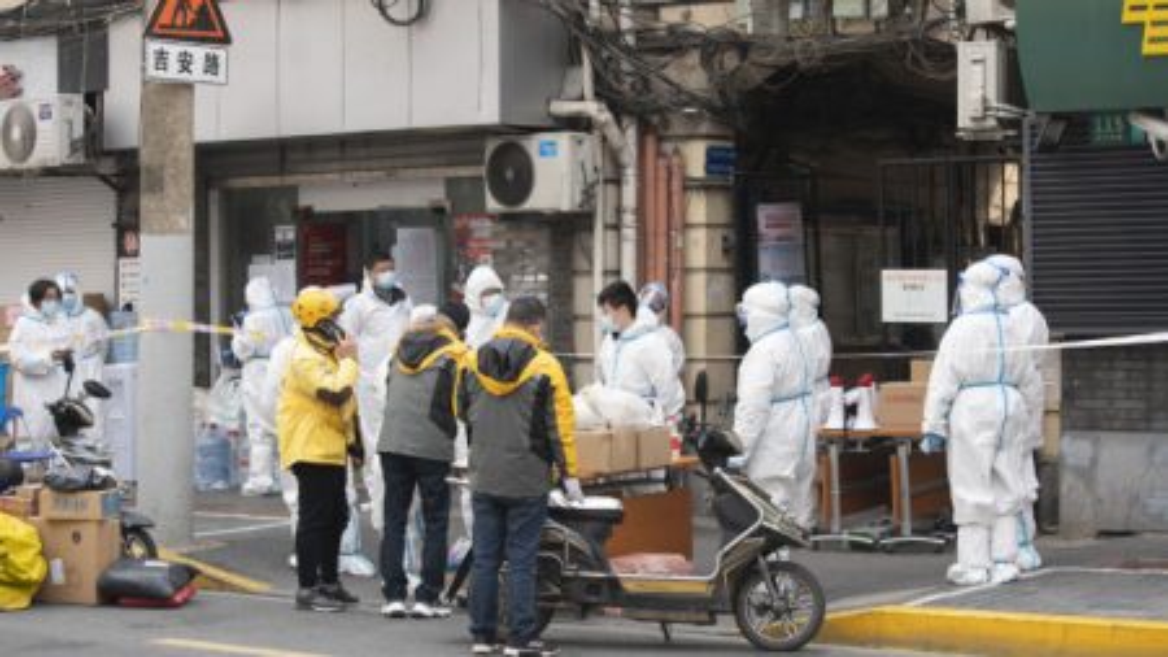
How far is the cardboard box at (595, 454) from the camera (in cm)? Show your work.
Opposite edges: (593, 430), (593, 477)
Real size ≈ 27.4 cm
Apparent size = 477 - 430 = 47 px
Focal length ≈ 2060 px
Distance from the camera = focal length · real size / apparent size = 2060 · 27.4 / 47 = 1200.9 cm
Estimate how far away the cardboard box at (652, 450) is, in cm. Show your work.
Opposite edges: (654, 426), (654, 468)
Real size ≈ 25.2 cm
Apparent size = 468 - 426 = 42 px
Distance from the camera = focal length · real size / apparent size = 2060 · 25.2 / 42 = 1236.0 cm
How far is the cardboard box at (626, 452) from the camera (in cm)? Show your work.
Opposite edges: (625, 427), (624, 471)
Real size ≈ 25.9 cm
Apparent size = √((625 - 624)² + (471 - 427)²) = 44 px
Distance from the camera = focal length · real size / apparent size = 2060 · 25.9 / 44 = 1212.6 cm
